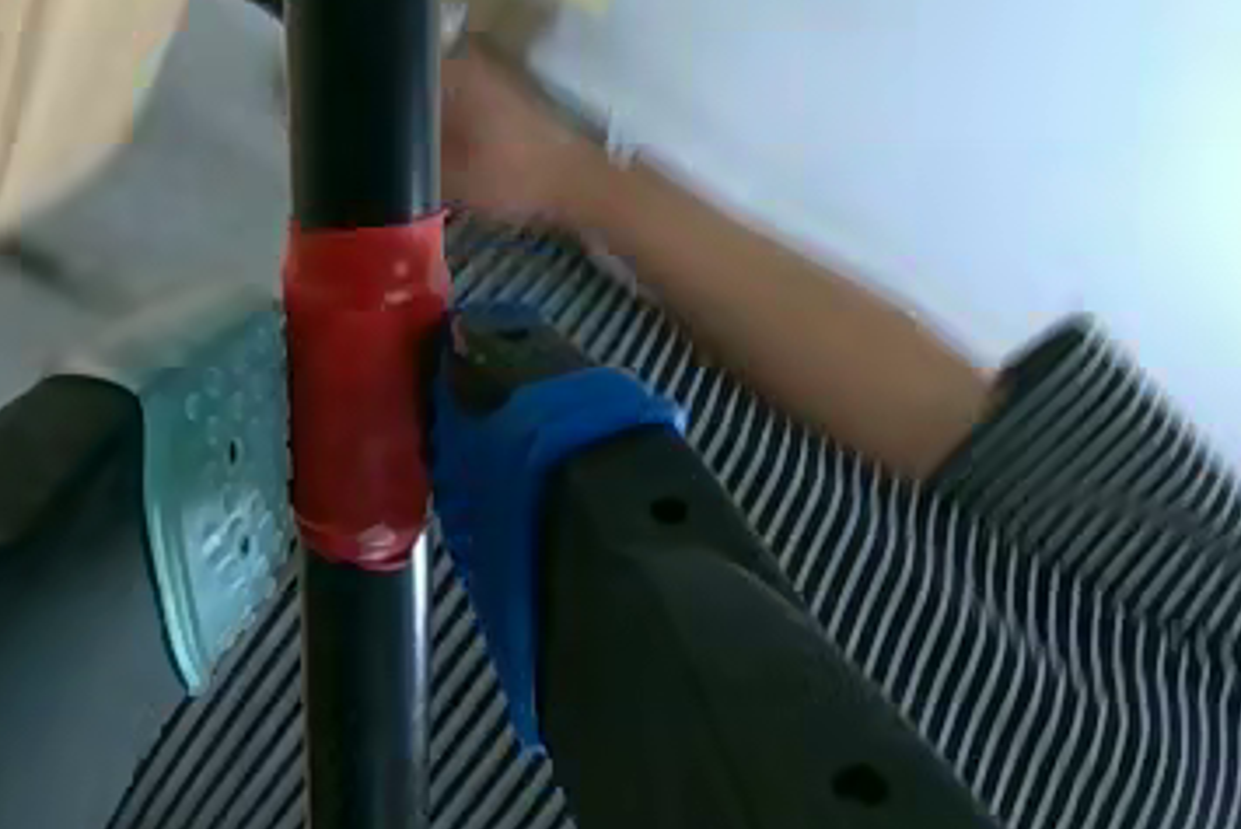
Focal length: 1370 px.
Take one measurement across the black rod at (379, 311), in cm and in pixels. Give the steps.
True span ≈ 1.3 cm
Edges: (288, 311), (438, 311)
Span in pixels = 438 - 288 = 150 px
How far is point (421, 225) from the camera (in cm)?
11.6
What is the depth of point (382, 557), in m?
0.123
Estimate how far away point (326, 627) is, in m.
0.126
